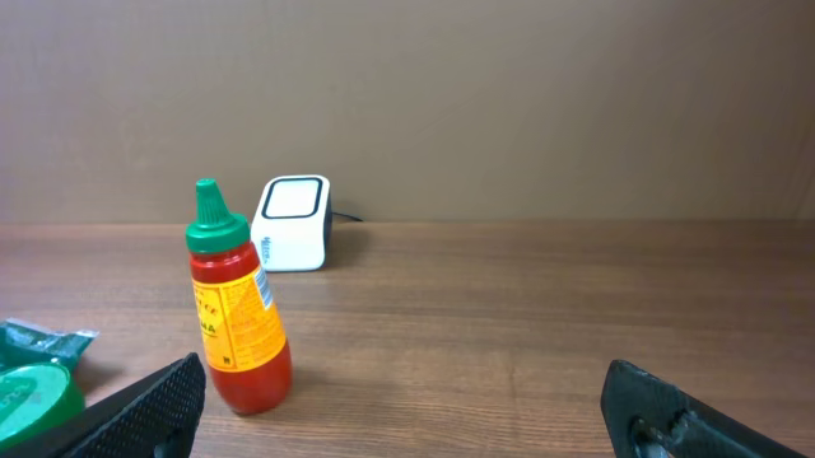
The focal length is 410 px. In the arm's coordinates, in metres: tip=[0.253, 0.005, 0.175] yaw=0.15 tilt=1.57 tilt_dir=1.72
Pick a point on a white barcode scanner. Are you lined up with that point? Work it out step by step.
White barcode scanner: pixel (293, 215)
Where the gripper would land if it went straight down: below the picture
Offset right in the picture: about -0.144 m
Offset up in the picture: about 0.402 m
Picture right, in the arm's axes = (cos(yaw), sin(yaw)) = (cos(0.15), sin(0.15)) = (0.989, 0.149)
Picture up, in the arm's axes = (-sin(yaw), cos(yaw)) = (-0.149, 0.989)
Move = offset right * picture right + offset up * picture up = -0.144 * (0.989, 0.149) + 0.402 * (-0.149, 0.989) = (-0.202, 0.376) m
Goal = tip + move = (0.253, 0.005) + (-0.202, 0.376) = (0.051, 0.381) m
Distance to move = sqrt((-0.202)^2 + 0.376^2) = 0.427 m
Lined up (within 0.02 m)? 0.427 >= 0.02, so no
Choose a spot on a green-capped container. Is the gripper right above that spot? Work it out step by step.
Green-capped container: pixel (41, 395)
Where the gripper would land if it went straight down: below the picture
Offset right in the picture: about -0.214 m
Offset up in the picture: about 0.101 m
Picture right, in the arm's axes = (cos(yaw), sin(yaw)) = (cos(0.15), sin(0.15)) = (0.989, 0.149)
Picture up, in the arm's axes = (-sin(yaw), cos(yaw)) = (-0.149, 0.989)
Move = offset right * picture right + offset up * picture up = -0.214 * (0.989, 0.149) + 0.101 * (-0.149, 0.989) = (-0.227, 0.068) m
Goal = tip + move = (0.253, 0.005) + (-0.227, 0.068) = (0.026, 0.073) m
Distance to move = sqrt((-0.227)^2 + 0.068^2) = 0.237 m
Lined up (within 0.02 m)? 0.237 >= 0.02, so no
